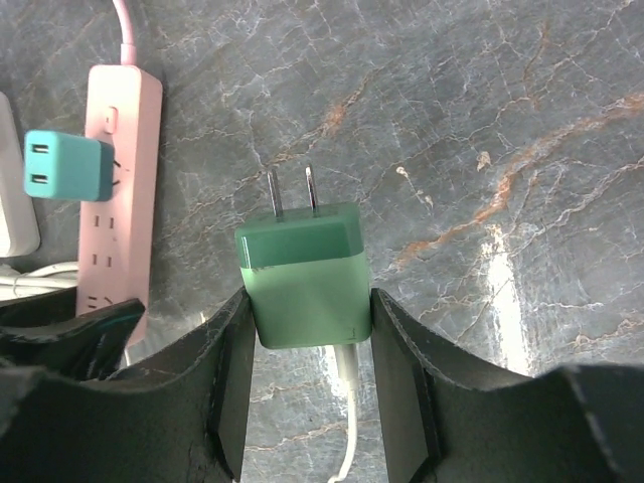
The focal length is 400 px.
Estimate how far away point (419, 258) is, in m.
0.25
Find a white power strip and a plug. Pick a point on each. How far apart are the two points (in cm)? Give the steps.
White power strip: pixel (18, 226), depth ~ 34.4 cm
Plug: pixel (67, 166), depth ~ 24.3 cm
Gap across the image ~ 11.5 cm
Depth gap = 34.4 - 24.3 = 10.1 cm
Straight-line distance = sqrt(gap across the image**2 + depth gap**2) = sqrt(11.5**2 + 10.1**2) = 15.3 cm
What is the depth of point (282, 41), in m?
0.26
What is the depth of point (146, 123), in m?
0.27
